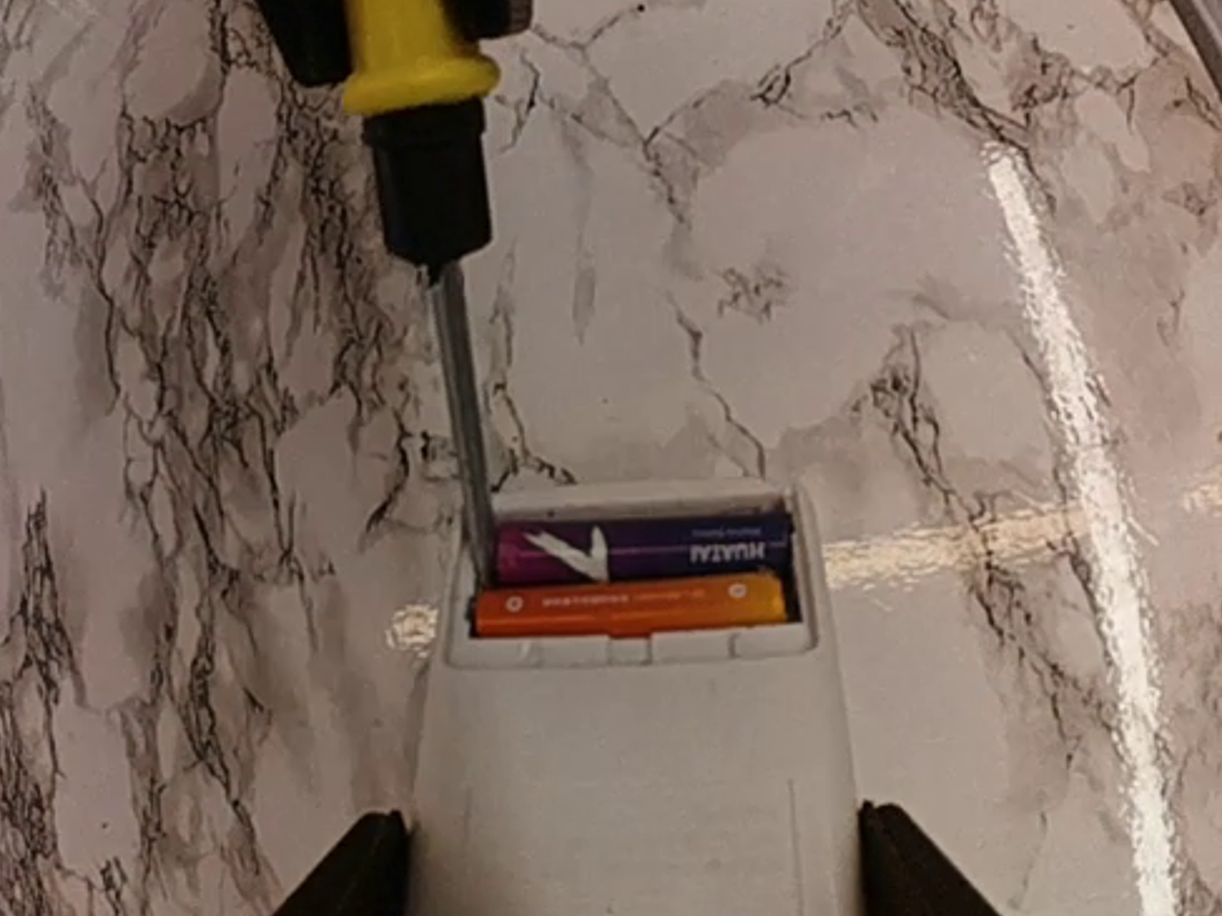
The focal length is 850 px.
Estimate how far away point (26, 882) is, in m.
0.208
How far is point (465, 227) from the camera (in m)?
0.096
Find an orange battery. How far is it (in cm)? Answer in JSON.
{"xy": [696, 603], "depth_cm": 11.1}
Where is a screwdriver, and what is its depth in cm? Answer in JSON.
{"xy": [417, 84], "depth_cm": 8.4}
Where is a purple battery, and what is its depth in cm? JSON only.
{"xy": [540, 553], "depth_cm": 12.0}
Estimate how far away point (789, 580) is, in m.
0.114
